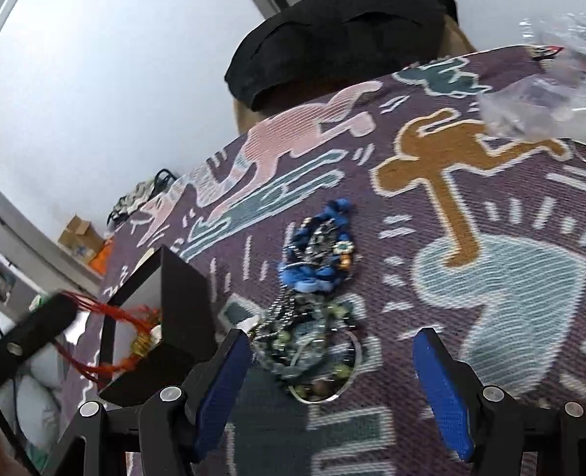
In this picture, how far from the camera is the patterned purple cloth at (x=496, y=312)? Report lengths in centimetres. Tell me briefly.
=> I'd say 13.4 cm.
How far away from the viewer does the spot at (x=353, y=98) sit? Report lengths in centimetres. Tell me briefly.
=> Depth: 36.4 cm.
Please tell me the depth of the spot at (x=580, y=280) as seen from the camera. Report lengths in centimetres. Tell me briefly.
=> The depth is 11.1 cm.
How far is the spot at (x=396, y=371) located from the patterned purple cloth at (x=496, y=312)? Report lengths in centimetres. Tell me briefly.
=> My estimate is 6.6 cm.
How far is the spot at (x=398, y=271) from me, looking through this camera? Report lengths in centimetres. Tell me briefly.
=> About 18.9 cm from the camera.
